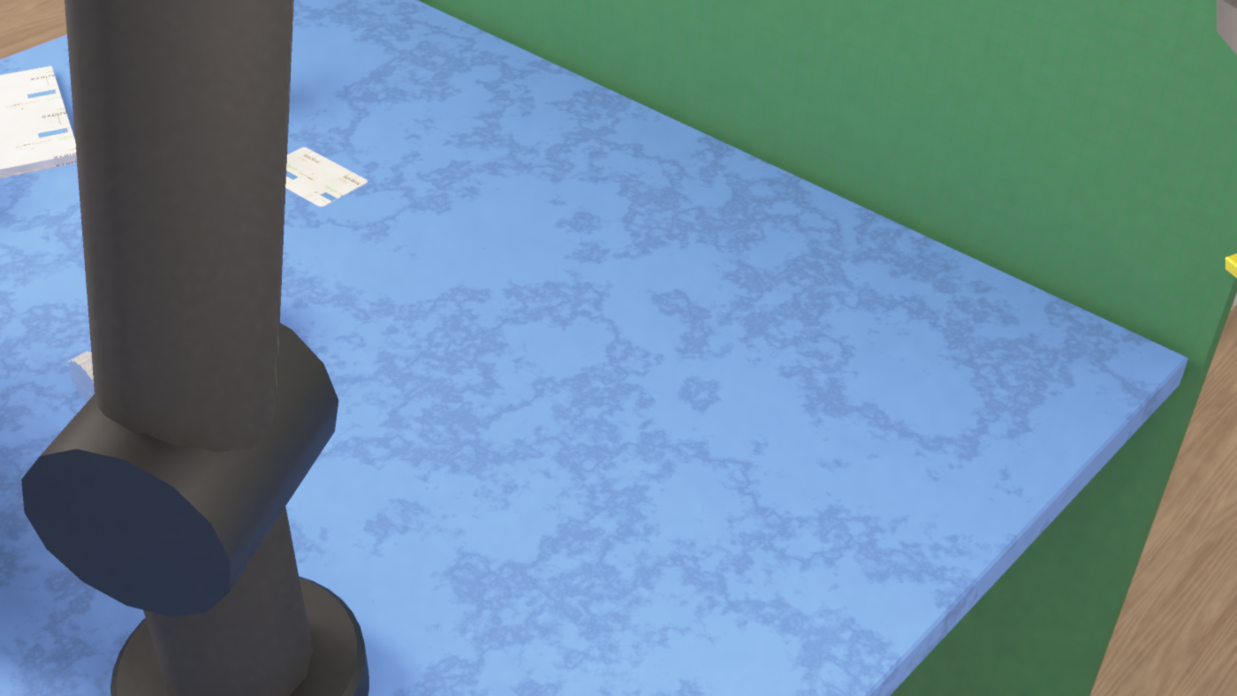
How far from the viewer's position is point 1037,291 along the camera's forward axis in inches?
44.92

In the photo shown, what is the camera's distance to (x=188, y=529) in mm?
641

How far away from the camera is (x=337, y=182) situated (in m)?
1.25

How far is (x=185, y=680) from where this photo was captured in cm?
75.4

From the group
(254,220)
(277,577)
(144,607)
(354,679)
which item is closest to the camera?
(254,220)

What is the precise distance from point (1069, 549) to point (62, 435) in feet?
2.99

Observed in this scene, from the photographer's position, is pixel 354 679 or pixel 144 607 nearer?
pixel 144 607

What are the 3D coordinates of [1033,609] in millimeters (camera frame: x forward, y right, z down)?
(1334, 387, 245)

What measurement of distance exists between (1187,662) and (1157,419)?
0.87m

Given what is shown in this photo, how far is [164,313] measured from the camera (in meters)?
0.59

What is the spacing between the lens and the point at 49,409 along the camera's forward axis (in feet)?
3.33

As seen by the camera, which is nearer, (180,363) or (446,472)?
(180,363)

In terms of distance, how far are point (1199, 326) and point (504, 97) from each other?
659 millimetres

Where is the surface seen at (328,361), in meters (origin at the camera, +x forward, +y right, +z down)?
(1.059, -0.215, 0.010)

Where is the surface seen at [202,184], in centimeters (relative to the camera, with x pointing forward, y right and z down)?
(54.6, -15.9, -6.3)

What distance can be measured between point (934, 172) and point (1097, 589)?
1.330 ft

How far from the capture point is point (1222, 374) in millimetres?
2319

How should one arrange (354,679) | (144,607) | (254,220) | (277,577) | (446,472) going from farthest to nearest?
(446,472) → (354,679) → (277,577) → (144,607) → (254,220)

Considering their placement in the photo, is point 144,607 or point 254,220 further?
point 144,607

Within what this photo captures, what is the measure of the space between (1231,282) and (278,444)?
2.322 feet

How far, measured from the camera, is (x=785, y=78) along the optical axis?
1234mm

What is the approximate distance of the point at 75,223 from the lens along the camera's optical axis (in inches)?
46.96

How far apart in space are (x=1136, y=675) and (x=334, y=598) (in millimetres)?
1339
